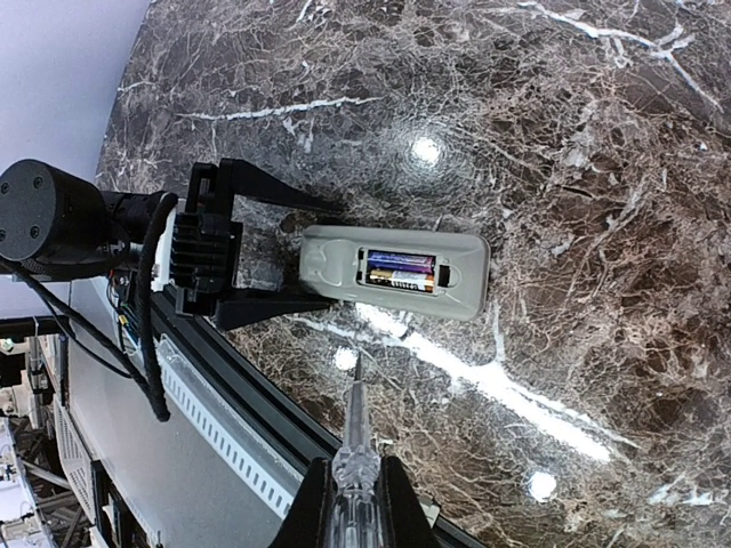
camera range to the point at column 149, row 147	0.446 metres
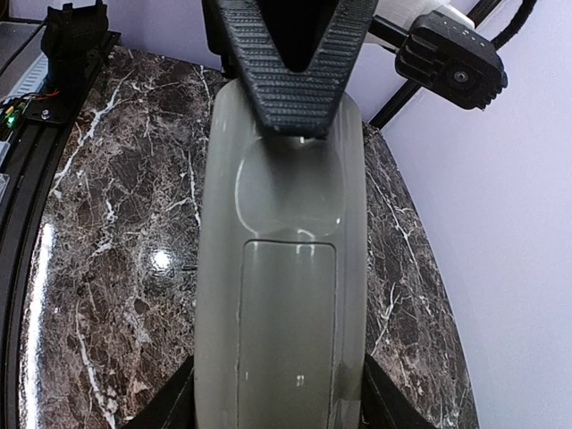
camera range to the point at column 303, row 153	0.082 metres
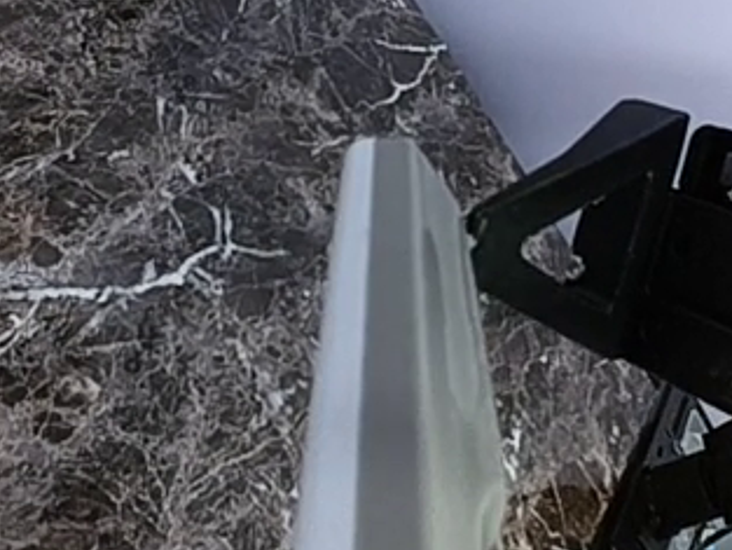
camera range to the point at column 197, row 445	0.385 metres
